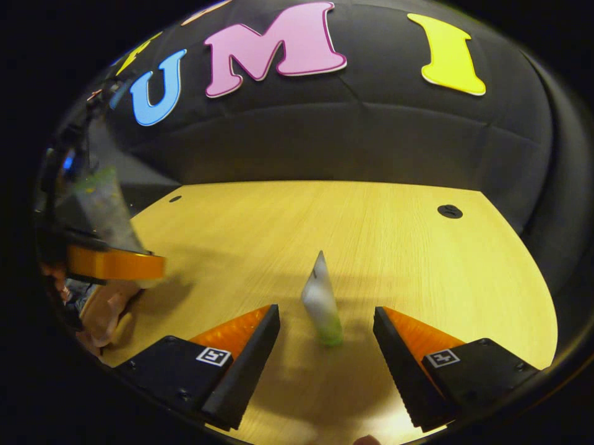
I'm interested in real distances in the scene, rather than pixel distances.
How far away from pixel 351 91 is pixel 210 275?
47.1 centimetres

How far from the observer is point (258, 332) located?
0.344ft

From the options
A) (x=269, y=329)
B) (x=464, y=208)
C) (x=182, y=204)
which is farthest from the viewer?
(x=182, y=204)

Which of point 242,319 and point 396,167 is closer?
point 242,319

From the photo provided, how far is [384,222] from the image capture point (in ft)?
1.049

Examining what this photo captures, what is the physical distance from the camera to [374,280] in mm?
219

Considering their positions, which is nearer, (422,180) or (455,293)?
(455,293)

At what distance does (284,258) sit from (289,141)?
1.089 ft

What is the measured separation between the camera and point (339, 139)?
0.410 m

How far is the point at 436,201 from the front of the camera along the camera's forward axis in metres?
0.349

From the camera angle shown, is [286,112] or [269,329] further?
[286,112]

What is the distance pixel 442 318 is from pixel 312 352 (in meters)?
0.145

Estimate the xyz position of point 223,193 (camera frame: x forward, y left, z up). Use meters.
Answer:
(0.595, 0.237, 0.106)

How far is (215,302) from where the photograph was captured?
9.13 inches

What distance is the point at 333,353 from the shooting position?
0.484 ft

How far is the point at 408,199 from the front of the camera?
37.3 cm

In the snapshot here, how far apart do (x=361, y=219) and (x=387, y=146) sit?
8.45 inches

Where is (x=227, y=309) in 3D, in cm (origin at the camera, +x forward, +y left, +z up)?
(22.0, 9.4, -12.4)

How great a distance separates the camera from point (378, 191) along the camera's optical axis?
425 millimetres

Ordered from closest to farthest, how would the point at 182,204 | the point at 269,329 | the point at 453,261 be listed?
the point at 269,329, the point at 453,261, the point at 182,204

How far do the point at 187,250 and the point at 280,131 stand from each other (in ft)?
1.209

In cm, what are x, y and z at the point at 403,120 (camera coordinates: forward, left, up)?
(31.9, -21.5, 25.2)

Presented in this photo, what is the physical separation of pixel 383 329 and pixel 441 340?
0.045 meters
